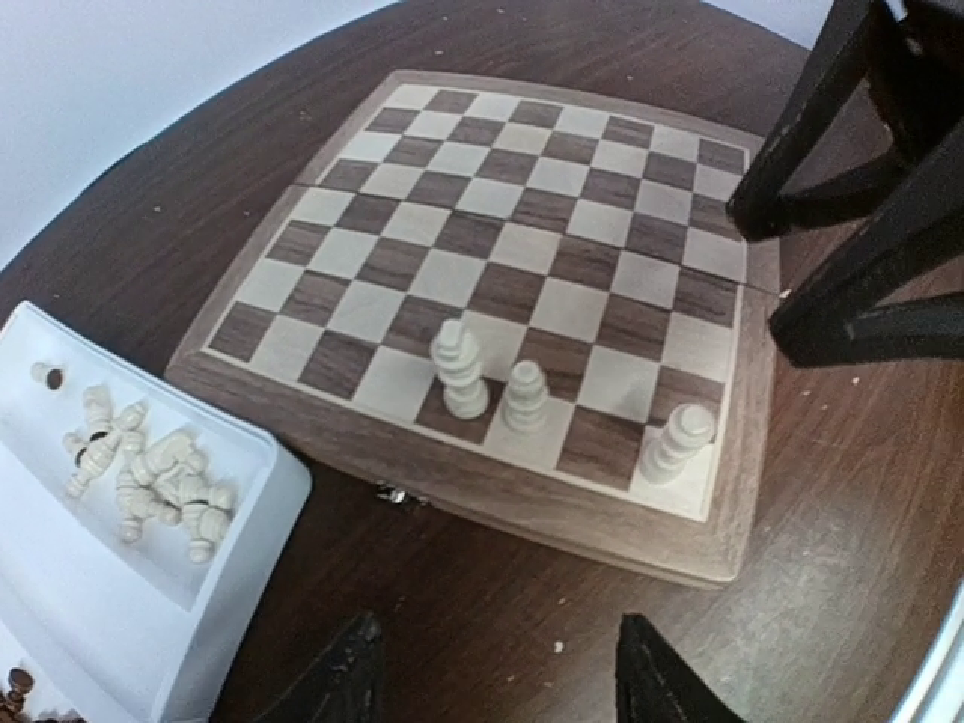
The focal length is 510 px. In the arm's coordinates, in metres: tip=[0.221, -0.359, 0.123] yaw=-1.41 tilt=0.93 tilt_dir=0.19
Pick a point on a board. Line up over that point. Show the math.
Board: pixel (547, 217)
Where the gripper would land: (512, 638)
Error right in the image ≈ 0.021 m
Error up in the image ≈ 0.198 m
Image right, in the arm's axes = (cos(yaw), sin(yaw)) = (cos(-1.41), sin(-1.41)) = (0.160, -0.987)
Image up, in the arm's axes = (-sin(yaw), cos(yaw)) = (0.987, 0.160)
Move = error right · image right + error up · image up = 0.021 · (0.160, -0.987) + 0.198 · (0.987, 0.160) = (0.199, 0.011) m
Goal = tip + move = (0.221, -0.359) + (0.199, 0.011) = (0.420, -0.348) m
Distance to move = √(0.199² + 0.011²) = 0.199 m
Already lined up (within 0.02 m)? 0.199 ≥ 0.02, so no
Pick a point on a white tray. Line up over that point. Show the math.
White tray: pixel (131, 628)
Where the gripper would land: (512, 638)
Error right in the image ≈ -0.189 m
Error up in the image ≈ -0.018 m
Image right, in the arm's axes = (cos(yaw), sin(yaw)) = (cos(-1.41), sin(-1.41)) = (0.160, -0.987)
Image up, in the arm's axes = (-sin(yaw), cos(yaw)) = (0.987, 0.160)
Move = error right · image right + error up · image up = -0.189 · (0.160, -0.987) + (-0.018) · (0.987, 0.160) = (-0.048, 0.184) m
Goal = tip + move = (0.221, -0.359) + (-0.048, 0.184) = (0.173, -0.175) m
Distance to move = √((-0.048)² + 0.184²) = 0.190 m
Already lined up (within 0.02 m)? 0.190 ≥ 0.02, so no
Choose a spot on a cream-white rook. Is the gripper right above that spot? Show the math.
Cream-white rook: pixel (687, 433)
Where the gripper would land: (512, 638)
Error right in the image ≈ 0.057 m
Error up in the image ≈ 0.060 m
Image right, in the arm's axes = (cos(yaw), sin(yaw)) = (cos(-1.41), sin(-1.41)) = (0.160, -0.987)
Image up, in the arm's axes = (-sin(yaw), cos(yaw)) = (0.987, 0.160)
Move = error right · image right + error up · image up = 0.057 · (0.160, -0.987) + 0.060 · (0.987, 0.160) = (0.068, -0.047) m
Goal = tip + move = (0.221, -0.359) + (0.068, -0.047) = (0.289, -0.406) m
Distance to move = √(0.068² + (-0.047)²) = 0.083 m
Lined up (within 0.02 m)? 0.083 ≥ 0.02, so no
